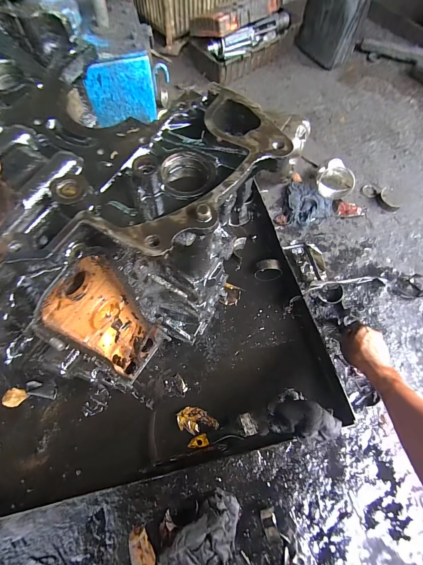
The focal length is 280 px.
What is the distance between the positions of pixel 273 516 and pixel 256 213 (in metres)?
0.73

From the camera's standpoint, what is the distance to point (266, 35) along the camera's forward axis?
113.7cm

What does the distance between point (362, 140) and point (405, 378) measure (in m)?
0.78

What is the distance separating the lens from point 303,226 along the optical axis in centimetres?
83.9

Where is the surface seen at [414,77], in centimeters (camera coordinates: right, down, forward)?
(74.0, -73.2, 117.8)

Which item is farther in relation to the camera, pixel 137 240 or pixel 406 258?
pixel 406 258

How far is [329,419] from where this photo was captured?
52.6 cm

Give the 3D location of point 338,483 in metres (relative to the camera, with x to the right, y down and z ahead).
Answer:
(0.257, 0.411, 0.537)

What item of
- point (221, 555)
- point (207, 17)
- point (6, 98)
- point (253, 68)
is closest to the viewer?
point (6, 98)

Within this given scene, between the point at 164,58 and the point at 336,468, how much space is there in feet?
4.74

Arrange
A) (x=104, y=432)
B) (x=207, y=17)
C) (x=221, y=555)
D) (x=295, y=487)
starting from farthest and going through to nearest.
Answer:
1. (x=207, y=17)
2. (x=104, y=432)
3. (x=295, y=487)
4. (x=221, y=555)

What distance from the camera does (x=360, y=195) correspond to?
0.90 metres

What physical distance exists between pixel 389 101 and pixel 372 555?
1341mm

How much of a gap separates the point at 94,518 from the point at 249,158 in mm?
673

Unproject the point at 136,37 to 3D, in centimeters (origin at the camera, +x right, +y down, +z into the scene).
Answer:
(-16.2, -50.6, 66.2)

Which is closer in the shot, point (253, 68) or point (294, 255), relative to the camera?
point (294, 255)

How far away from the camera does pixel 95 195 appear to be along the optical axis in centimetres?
26.1

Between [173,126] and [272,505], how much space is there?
64.8 centimetres

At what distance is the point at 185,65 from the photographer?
1176 mm

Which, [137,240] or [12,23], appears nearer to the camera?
[137,240]

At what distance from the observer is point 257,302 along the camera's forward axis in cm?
70.9

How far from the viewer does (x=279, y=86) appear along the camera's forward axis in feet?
3.78

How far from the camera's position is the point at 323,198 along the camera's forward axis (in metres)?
0.88
